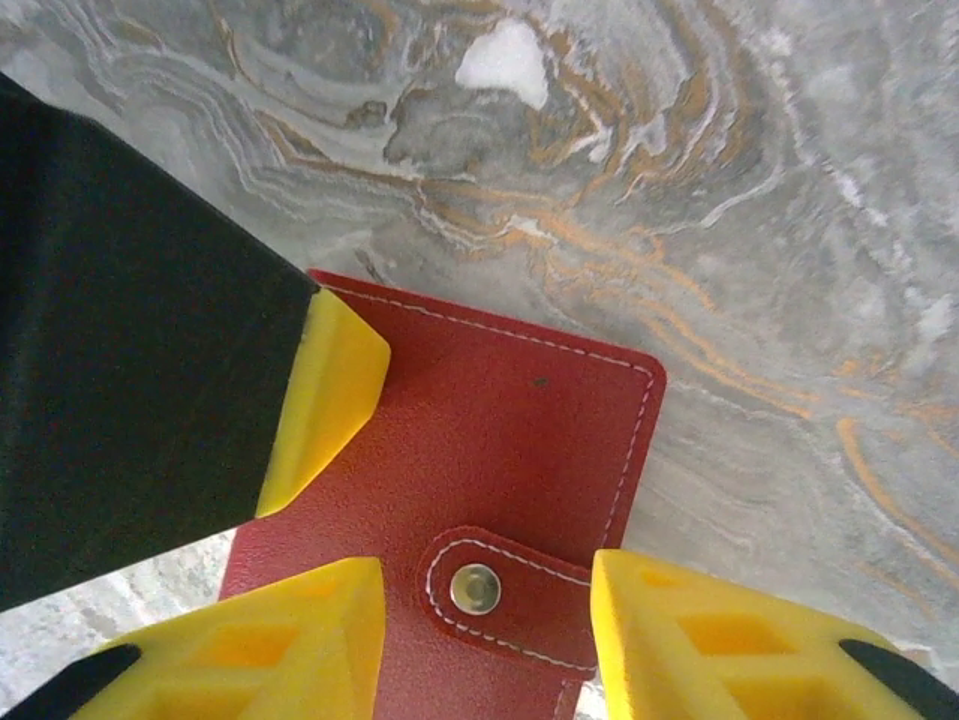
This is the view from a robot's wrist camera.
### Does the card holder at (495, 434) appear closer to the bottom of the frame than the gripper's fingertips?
no

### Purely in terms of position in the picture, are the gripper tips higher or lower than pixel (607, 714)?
higher

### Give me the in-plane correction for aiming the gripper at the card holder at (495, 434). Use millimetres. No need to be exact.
2 to the right, 8 up

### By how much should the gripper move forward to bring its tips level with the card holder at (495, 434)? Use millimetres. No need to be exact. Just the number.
31

